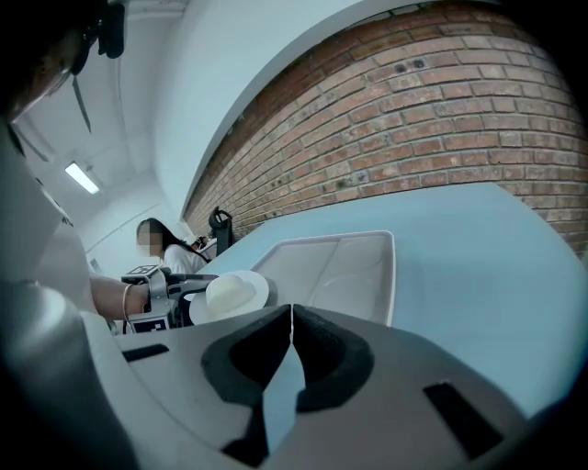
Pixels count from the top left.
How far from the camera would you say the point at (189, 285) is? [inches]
8 inches
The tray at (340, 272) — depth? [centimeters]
22 centimeters
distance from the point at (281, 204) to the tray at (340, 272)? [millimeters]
718 millimeters
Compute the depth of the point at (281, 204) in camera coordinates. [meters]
0.87 meters
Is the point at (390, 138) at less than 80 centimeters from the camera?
yes
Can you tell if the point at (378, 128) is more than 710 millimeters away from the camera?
no
